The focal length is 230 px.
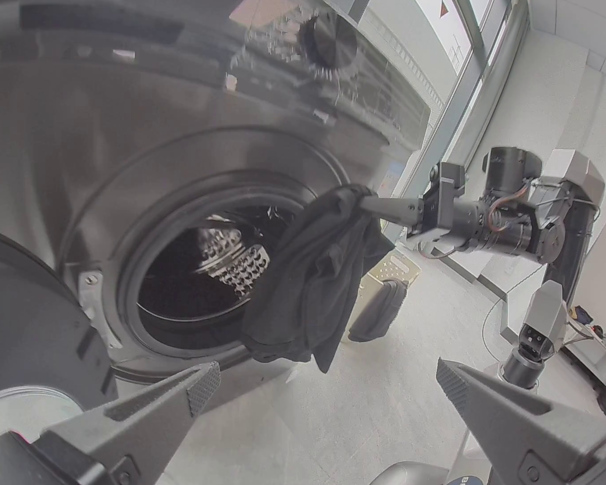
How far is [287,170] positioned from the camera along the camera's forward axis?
0.874ft

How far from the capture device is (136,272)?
0.678 feet

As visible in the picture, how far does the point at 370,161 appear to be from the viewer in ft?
1.101

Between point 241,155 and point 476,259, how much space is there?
8.473 feet

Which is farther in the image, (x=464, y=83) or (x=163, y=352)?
(x=464, y=83)

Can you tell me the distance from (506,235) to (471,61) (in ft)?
7.277

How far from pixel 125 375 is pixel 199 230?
0.402m

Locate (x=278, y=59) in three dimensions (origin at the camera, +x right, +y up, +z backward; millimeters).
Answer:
(-22, 152, -162)

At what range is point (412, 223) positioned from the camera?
22.6 cm

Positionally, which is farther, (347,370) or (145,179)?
(347,370)

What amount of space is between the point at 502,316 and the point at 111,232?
8.437ft

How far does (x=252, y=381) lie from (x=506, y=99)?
2.810 metres

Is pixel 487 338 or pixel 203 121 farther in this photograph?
pixel 487 338

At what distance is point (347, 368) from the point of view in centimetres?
76.3

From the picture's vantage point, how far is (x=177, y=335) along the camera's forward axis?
36.3cm

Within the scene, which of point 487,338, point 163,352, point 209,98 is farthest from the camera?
point 487,338

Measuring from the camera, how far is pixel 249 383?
1.925 ft

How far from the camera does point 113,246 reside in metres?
0.181

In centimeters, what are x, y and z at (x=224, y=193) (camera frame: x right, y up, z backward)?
(-8.0, 4.9, -22.7)

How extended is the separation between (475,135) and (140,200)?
2469 mm

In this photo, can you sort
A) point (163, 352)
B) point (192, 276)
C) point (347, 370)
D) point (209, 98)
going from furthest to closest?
point (347, 370), point (192, 276), point (163, 352), point (209, 98)

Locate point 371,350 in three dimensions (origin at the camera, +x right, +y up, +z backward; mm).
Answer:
(278, -449, -878)

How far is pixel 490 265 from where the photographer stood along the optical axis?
6.833 ft
